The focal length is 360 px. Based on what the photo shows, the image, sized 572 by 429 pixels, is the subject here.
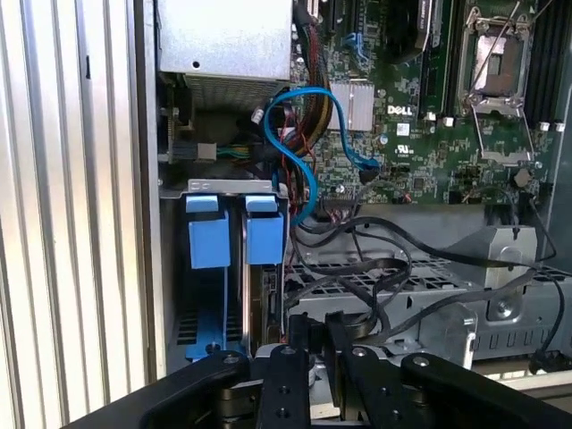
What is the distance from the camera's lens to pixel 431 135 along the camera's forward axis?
355 mm

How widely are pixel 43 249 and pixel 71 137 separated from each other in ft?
0.341

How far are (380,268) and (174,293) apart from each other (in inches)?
7.54

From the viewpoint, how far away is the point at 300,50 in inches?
10.94

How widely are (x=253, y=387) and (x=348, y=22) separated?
1.048 feet

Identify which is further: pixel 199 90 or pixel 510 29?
pixel 510 29

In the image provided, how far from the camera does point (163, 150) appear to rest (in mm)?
188

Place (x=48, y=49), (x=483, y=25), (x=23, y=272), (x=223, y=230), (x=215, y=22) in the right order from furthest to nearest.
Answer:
(x=483, y=25) → (x=23, y=272) → (x=48, y=49) → (x=223, y=230) → (x=215, y=22)

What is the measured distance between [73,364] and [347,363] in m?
0.334

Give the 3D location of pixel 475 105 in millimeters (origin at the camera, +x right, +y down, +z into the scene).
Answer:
(191, -114, 353)

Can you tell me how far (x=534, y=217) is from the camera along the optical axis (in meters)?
0.395

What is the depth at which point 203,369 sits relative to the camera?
98 mm

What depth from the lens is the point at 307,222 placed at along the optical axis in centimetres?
34.7

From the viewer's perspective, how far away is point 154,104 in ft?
0.531

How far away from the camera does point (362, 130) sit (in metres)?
0.335

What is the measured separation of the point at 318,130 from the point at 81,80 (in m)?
0.209

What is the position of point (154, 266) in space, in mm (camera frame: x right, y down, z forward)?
(-66, 24, 177)

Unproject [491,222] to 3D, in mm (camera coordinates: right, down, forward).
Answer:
(235, 4, 402)

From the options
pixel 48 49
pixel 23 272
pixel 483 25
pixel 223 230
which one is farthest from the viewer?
pixel 483 25

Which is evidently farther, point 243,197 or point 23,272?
point 23,272

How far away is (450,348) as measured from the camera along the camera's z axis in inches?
9.94

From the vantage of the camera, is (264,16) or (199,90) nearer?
(264,16)

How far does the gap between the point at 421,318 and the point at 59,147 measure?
33.5cm
